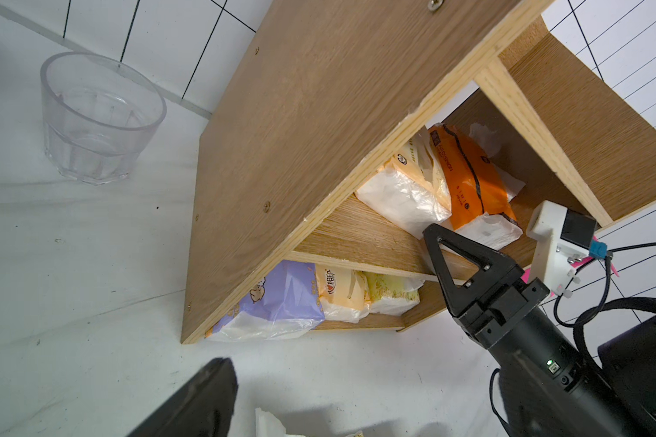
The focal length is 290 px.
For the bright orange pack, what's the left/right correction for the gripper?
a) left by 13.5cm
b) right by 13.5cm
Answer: b
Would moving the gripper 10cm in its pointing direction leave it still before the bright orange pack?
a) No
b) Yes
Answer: b
